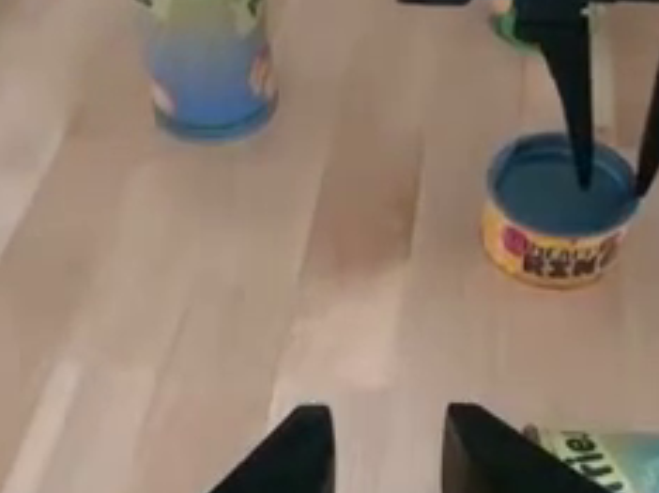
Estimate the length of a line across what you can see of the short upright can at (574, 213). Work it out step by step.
True span ≈ 5.8 cm
Opposite edges: (489, 201), (629, 221)
Span in the image = √((629 - 489)² + (221 - 201)²) = 141 px
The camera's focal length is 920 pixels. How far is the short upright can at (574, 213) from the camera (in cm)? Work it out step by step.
Depth = focal length · true span / span in the image = 920 · 5.8 / 141 = 37.8 cm
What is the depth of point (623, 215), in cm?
37.9
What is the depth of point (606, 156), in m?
0.397
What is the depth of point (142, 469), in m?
0.352
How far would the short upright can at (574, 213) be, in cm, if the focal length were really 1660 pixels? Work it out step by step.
Depth = focal length · true span / span in the image = 1660 · 5.8 / 141 = 68.3 cm
